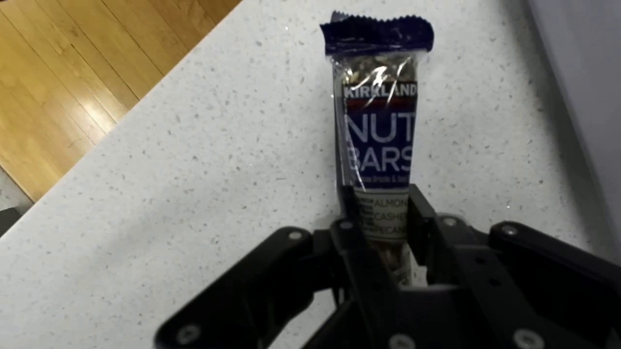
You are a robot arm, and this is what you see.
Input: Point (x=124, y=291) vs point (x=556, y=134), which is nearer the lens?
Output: Point (x=556, y=134)
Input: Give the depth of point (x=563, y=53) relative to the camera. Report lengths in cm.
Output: 16.2 centimeters
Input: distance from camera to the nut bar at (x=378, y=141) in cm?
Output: 14.3 centimeters
